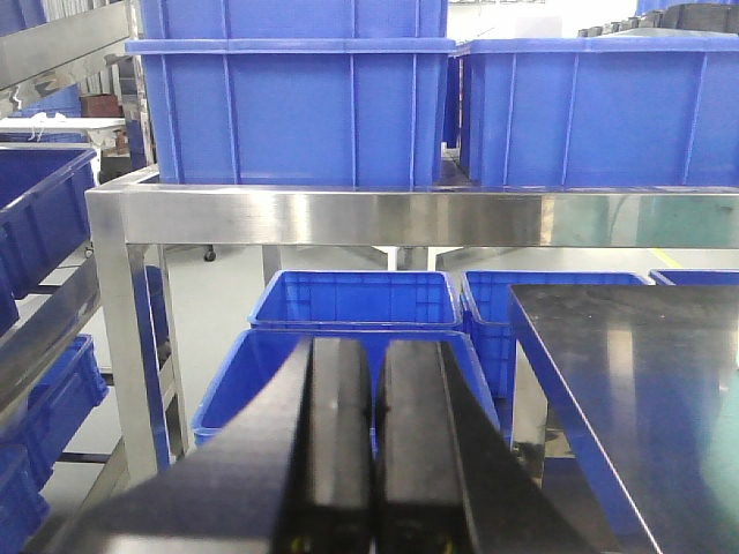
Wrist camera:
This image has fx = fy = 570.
<question>What's the range from the camera to point [298, 433]?</question>
<answer>3.3 inches</answer>
<question>What is the distance between point [454, 313] and point [298, 433], measured point to point?</question>
<answer>43.4 inches</answer>
<question>How far do you reckon point [58, 64] is from point [430, 316]?</question>
<answer>36.2 inches</answer>
